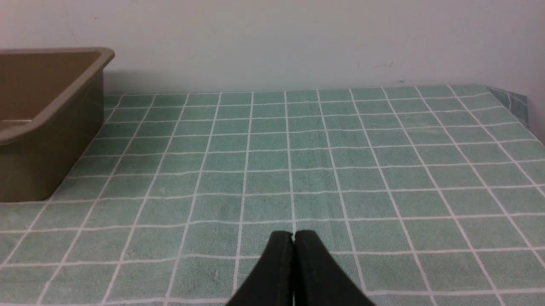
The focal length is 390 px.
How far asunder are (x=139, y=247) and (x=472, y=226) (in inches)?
11.00

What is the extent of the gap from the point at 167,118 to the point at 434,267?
1.143 feet

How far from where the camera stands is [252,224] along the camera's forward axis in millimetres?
336

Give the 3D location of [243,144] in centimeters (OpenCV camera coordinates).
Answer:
(-3.3, -1.4, 43.7)

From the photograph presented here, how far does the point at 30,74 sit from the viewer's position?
1.469 ft

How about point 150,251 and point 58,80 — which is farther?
point 58,80

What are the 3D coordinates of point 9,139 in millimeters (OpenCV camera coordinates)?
(-208, -13, 306)

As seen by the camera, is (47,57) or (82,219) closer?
(82,219)

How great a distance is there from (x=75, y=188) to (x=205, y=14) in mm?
255

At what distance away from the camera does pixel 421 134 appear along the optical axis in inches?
17.45

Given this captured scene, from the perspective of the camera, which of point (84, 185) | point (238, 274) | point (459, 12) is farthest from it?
point (459, 12)

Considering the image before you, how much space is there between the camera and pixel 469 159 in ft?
1.325

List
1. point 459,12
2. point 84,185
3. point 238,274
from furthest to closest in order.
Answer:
point 459,12, point 84,185, point 238,274

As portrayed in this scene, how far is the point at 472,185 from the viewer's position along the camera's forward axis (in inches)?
14.53

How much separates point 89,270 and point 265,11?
34.9 cm

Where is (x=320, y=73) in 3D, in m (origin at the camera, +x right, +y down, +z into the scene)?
(0.067, -0.115, 0.536)

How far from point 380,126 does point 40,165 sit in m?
0.358

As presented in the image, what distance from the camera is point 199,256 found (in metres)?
0.309

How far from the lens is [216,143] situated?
1.446 ft

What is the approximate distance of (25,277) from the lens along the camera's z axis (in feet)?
0.977

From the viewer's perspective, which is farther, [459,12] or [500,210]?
[459,12]

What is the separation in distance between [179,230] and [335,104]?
0.273m

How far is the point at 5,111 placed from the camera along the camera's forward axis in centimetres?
47.3
